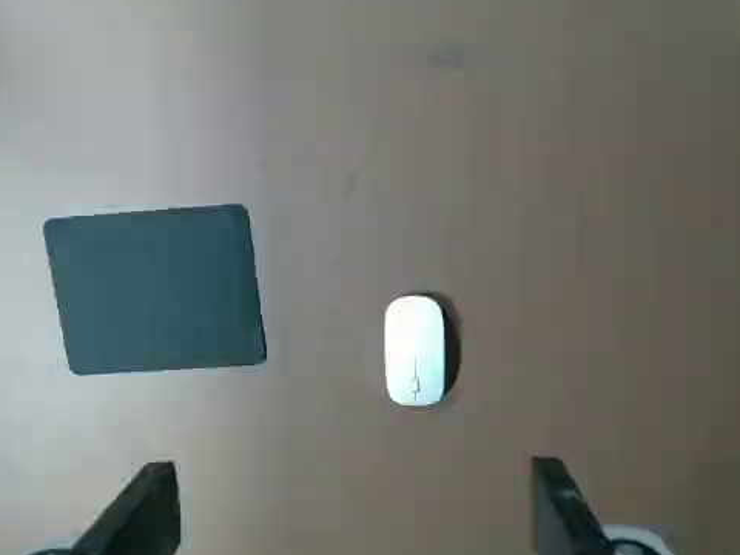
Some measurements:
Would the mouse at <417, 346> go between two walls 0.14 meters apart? Yes
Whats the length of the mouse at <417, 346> 0.112 meters
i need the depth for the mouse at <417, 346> 0.579 meters
